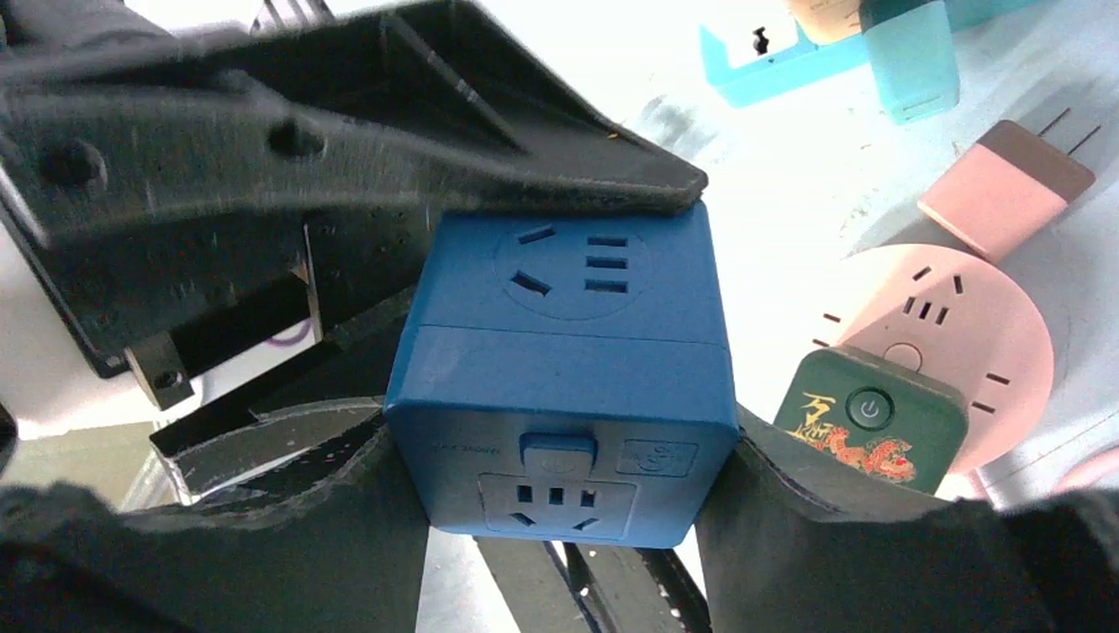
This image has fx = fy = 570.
the blue cube socket width, estimated: 5.6 centimetres.
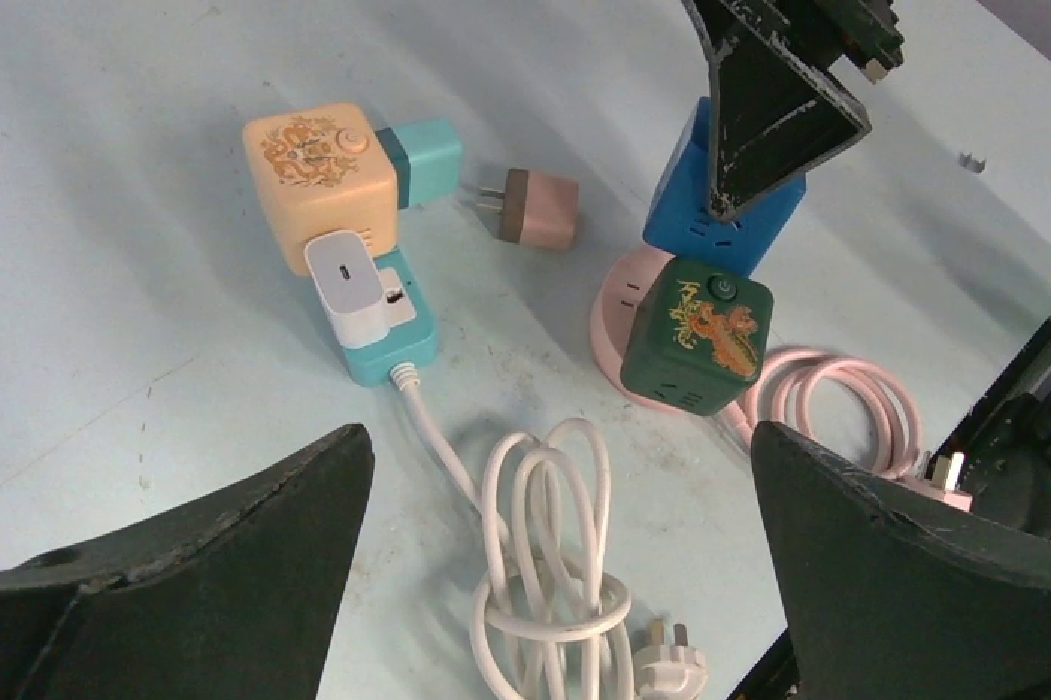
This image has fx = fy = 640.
the white plug located at <345, 276> width, estimated: 2.8 centimetres.
